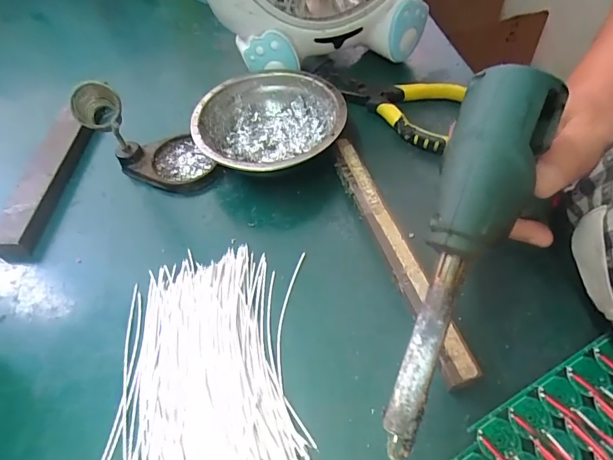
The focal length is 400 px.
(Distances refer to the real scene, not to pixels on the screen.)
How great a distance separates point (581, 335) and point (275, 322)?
0.637ft

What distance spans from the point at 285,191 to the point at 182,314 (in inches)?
5.13

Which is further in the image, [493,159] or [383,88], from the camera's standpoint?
[383,88]

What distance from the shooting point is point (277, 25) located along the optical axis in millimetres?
351

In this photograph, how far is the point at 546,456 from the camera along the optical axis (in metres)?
0.202

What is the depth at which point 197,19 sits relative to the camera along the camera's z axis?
468 mm

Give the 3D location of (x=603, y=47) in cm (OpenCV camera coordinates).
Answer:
(20.0, -12.3, 26.8)

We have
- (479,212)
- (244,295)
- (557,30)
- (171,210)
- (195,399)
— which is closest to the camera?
(479,212)

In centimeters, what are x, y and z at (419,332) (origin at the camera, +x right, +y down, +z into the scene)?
(5.1, 4.6, 17.9)

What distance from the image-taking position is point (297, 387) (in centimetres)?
24.3

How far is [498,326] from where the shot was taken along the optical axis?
252mm

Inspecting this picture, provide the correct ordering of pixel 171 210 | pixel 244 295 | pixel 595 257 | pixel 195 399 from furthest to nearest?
pixel 171 210 > pixel 244 295 > pixel 195 399 > pixel 595 257

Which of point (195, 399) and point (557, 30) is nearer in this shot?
point (195, 399)

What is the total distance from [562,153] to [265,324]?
7.84 inches

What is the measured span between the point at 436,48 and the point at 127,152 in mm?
324

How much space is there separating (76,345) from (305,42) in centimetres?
31.8

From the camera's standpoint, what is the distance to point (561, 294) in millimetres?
264

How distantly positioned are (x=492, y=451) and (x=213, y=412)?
154mm

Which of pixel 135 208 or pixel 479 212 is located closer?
pixel 479 212

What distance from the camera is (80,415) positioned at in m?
0.240

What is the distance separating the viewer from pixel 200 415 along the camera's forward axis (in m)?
0.228

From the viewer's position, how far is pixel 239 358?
0.245 meters

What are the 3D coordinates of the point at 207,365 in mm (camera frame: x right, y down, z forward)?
(-61, 83, 241)
